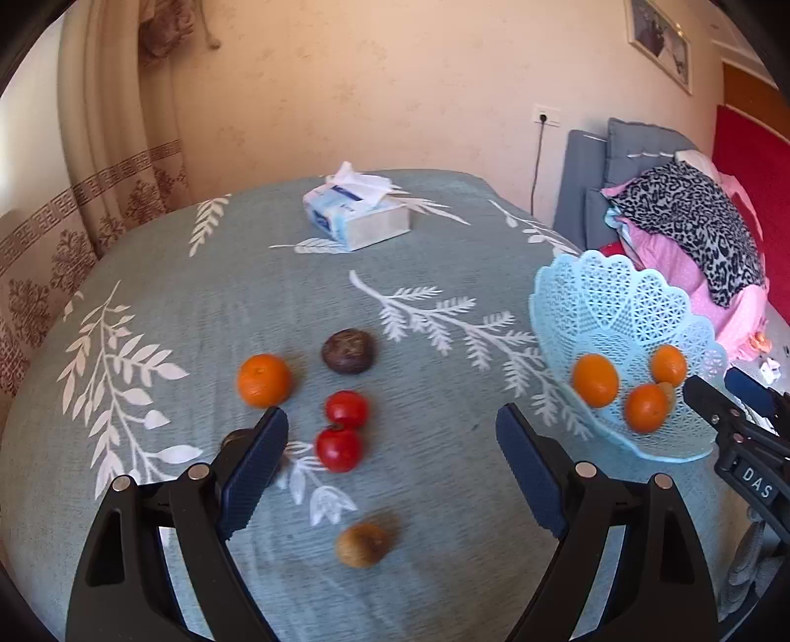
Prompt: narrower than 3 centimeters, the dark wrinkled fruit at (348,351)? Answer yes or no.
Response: no

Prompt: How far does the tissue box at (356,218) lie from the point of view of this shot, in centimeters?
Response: approx. 33.2 centimeters

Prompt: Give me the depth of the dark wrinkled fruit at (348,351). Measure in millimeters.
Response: approx. 221 millimeters

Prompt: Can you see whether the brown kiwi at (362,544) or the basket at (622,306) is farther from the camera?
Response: the basket

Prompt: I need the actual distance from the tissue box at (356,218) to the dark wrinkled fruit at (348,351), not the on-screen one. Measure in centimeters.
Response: approx. 18.1 centimeters

